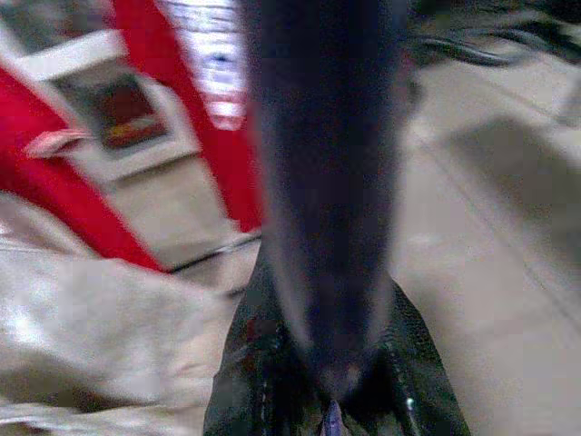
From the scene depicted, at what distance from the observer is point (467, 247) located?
2.773ft

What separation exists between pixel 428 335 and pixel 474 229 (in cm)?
89.9

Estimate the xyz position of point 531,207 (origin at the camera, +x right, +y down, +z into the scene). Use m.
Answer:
(0.579, -0.013, 0.878)

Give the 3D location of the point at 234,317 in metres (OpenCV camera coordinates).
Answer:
(-0.010, 0.020, 0.069)

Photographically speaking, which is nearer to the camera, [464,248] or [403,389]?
[403,389]

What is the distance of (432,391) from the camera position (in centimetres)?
5.8

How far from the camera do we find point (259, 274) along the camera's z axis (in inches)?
2.92

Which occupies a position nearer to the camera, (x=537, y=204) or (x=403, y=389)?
(x=403, y=389)

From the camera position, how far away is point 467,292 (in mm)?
795

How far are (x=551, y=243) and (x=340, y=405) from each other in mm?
958

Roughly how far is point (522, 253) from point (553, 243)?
7.5 cm

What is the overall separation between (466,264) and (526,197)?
0.25m

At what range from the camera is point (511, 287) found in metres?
0.79

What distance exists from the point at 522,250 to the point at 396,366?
92.1cm

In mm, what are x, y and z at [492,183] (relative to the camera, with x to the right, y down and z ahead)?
(515, -74, 933)

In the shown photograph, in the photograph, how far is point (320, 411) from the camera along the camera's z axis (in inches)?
2.56

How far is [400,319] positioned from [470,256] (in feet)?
2.83

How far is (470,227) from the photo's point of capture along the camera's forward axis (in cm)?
87.0

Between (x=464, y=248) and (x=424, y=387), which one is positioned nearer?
(x=424, y=387)

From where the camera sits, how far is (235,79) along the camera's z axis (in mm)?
560

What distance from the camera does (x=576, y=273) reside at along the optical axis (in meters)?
0.79
